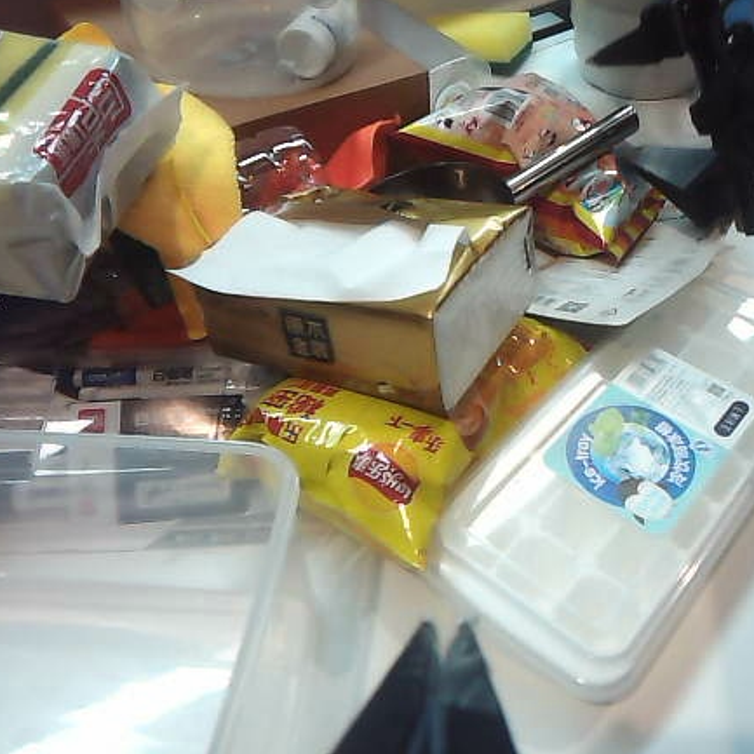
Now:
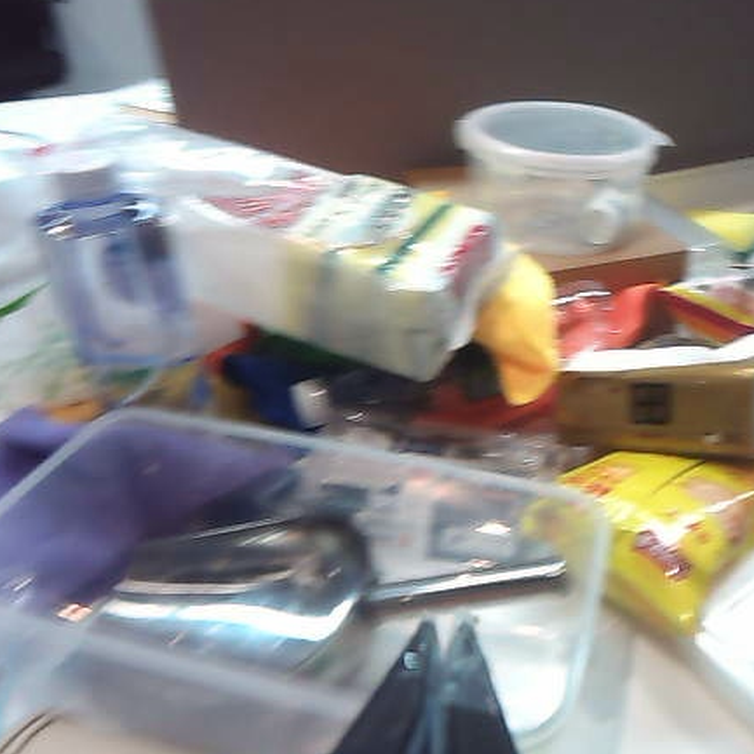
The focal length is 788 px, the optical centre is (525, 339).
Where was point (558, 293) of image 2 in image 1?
[246, 151]
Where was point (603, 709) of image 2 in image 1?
[341, 659]
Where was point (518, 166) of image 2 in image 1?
out of view
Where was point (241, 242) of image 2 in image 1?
out of view
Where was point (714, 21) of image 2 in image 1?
out of view
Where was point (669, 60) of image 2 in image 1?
out of view
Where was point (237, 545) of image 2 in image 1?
out of view
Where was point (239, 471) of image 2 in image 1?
out of view
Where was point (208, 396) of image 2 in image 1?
out of view
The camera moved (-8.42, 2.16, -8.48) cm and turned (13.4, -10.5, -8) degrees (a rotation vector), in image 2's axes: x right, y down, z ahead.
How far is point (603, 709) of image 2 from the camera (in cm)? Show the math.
Same point in image 1: (341, 659)
Lens distortion: small
With the camera's turn undone = (341, 659) rotated by (-13.4, 10.5, 8) degrees = (415, 862)
Parallax in x = 415 - 603 = -188 px
Pixels from centre = 415 - 525 = -110 px
Depth = (focal length · move right - pixels from centre · move ahead) / parallax = (788 · (-8.42) - (-110) · (-8.48)) / (-188) = (-6634.96 - 932.8) / (-188) = -7567.76 / (-188) = 40.3 cm
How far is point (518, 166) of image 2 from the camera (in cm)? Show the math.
Same point in image 1: out of view, so can't triangulate
Depth ≈ 58.9 cm
